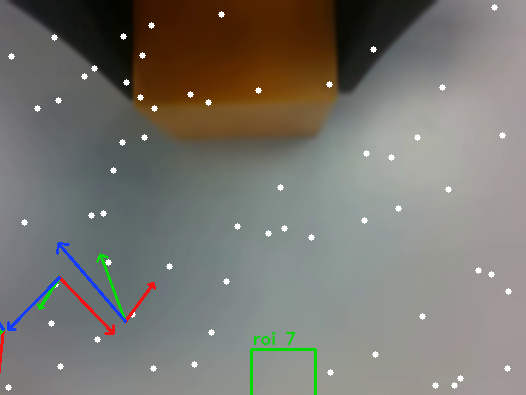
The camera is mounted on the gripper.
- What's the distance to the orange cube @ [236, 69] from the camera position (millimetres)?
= 100
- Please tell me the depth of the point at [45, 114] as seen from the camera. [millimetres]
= 136
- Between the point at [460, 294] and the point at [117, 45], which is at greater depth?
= point at [460, 294]
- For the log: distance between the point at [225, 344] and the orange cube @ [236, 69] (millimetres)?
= 72
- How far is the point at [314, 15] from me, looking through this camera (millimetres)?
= 101
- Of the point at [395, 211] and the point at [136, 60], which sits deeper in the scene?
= point at [395, 211]
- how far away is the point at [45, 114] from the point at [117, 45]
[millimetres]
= 50
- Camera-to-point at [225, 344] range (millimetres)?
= 132
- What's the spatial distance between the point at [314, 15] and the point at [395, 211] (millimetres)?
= 56
